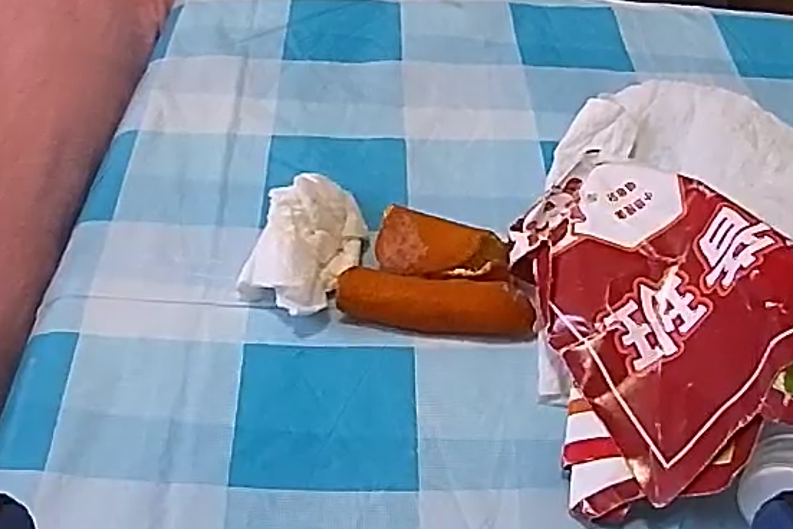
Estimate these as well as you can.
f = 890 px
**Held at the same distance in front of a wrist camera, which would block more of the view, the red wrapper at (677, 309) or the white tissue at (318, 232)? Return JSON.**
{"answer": "the red wrapper"}

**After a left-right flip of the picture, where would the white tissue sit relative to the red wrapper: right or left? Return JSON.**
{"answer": "right"}

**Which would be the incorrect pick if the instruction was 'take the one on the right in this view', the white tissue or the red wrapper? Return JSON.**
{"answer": "the white tissue"}

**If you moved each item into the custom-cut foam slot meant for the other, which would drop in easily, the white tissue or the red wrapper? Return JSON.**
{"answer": "the white tissue"}

